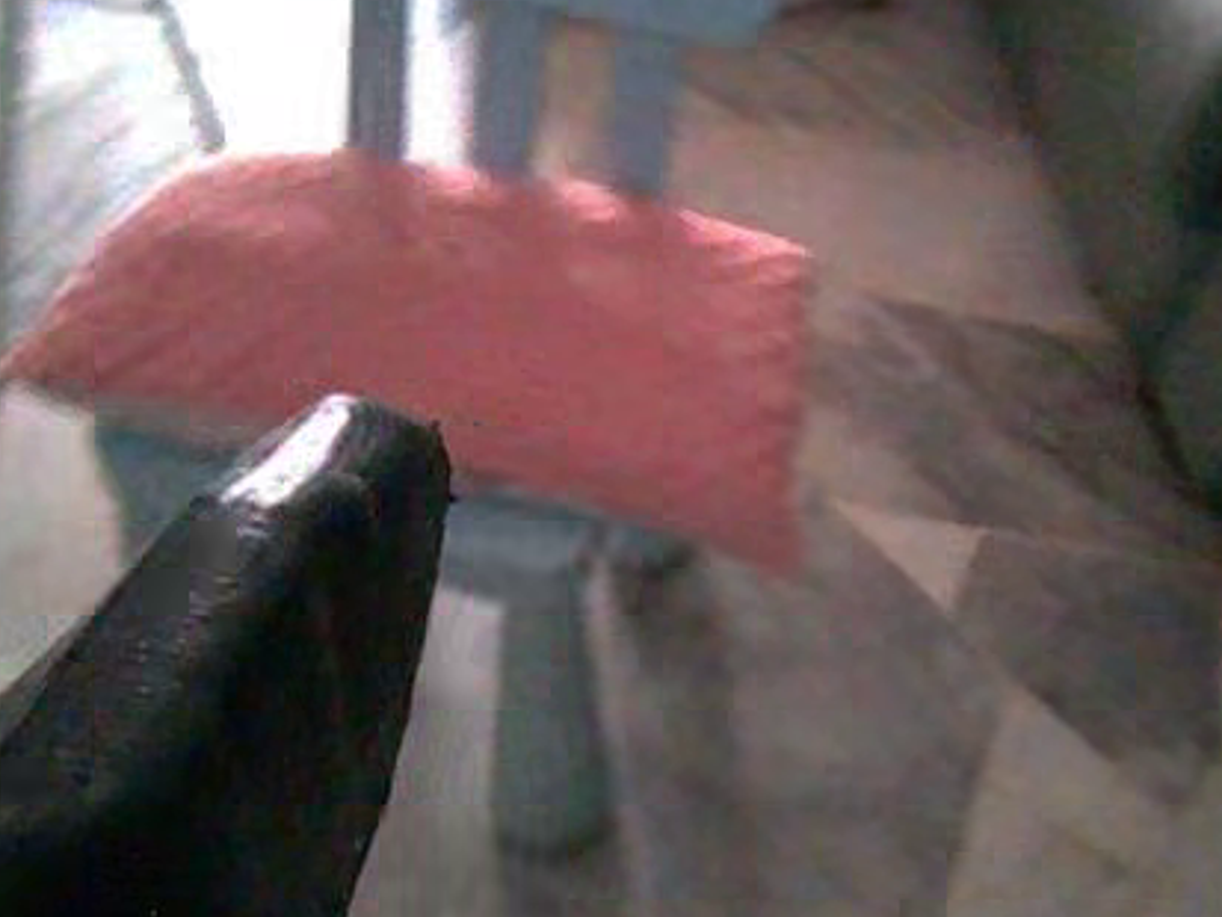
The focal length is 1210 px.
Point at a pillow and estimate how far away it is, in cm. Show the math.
Position in the image: (596, 341)
Opposite edges: (103, 244), (804, 405)
Apparent size = √((804 − 103)² + (405 − 244)²) = 719 px
Actual size ≈ 41.0 cm
Distance from the camera = focal length × actual size / apparent size = 1210 × 41.0 / 719 = 69.0 cm
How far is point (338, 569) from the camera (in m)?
0.079
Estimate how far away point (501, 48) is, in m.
0.767
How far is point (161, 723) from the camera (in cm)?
6.0
